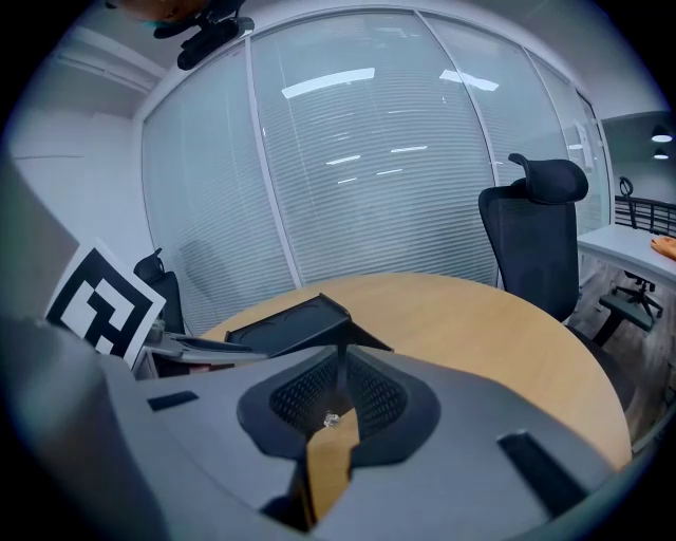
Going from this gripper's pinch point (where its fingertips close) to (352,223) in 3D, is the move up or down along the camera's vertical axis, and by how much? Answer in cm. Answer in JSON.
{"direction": "up", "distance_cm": 25.0}

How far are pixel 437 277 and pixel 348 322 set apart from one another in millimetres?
384

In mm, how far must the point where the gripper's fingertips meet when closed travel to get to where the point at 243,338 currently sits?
263

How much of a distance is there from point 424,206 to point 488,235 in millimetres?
335

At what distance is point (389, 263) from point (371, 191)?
32.9cm

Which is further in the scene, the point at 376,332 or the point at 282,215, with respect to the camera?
the point at 282,215

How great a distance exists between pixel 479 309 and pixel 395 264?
0.450 meters

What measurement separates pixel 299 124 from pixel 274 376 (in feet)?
2.845

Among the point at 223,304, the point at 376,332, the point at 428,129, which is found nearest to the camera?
the point at 376,332

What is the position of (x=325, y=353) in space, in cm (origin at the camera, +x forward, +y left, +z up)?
(9.5, 1.0, -5.4)

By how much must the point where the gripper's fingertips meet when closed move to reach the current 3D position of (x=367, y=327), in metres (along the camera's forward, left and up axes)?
(0.242, -0.065, -0.079)

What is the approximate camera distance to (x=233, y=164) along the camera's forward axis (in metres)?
0.615

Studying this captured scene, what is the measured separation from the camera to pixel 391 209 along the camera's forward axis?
0.654 meters

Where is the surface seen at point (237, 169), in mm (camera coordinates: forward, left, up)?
(623, 506, 482)

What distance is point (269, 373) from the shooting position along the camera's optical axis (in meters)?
0.065

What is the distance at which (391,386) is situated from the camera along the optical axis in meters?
0.062

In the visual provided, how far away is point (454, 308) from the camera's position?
321mm

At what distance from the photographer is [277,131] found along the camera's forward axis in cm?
56.7

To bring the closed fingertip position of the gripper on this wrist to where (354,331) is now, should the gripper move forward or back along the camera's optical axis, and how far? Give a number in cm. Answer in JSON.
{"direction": "forward", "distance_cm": 16.2}

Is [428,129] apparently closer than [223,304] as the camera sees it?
Yes

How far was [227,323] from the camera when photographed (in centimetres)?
49.9

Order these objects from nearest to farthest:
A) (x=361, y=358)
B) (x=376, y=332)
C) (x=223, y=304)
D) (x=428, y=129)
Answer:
(x=361, y=358) < (x=376, y=332) < (x=428, y=129) < (x=223, y=304)

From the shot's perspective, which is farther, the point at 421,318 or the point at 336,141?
the point at 336,141

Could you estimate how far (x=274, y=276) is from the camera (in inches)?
30.19

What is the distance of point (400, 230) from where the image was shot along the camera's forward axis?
67.7 cm

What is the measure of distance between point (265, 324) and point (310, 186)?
1.898ft

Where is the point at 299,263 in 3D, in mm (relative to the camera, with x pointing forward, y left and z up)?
(738, 197, 24)
